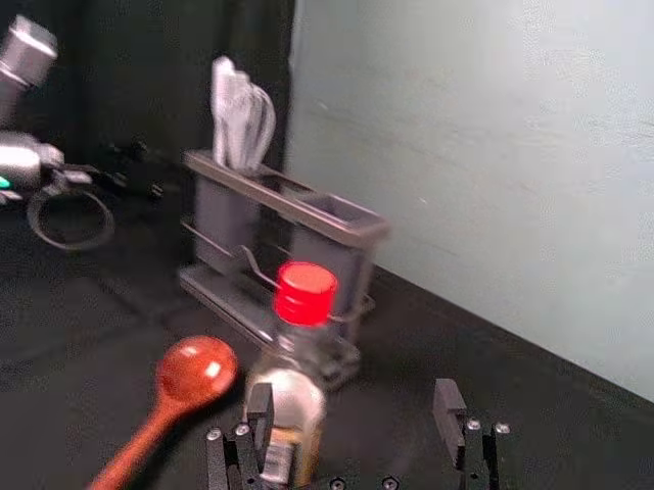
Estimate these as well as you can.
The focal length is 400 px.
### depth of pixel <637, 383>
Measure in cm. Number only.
70.6

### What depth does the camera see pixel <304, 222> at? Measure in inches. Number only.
13.3

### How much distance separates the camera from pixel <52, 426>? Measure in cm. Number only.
30.3

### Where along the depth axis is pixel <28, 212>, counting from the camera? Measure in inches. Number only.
22.9

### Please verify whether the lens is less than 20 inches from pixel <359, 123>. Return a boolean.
false

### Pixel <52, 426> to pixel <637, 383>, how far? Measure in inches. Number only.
34.1

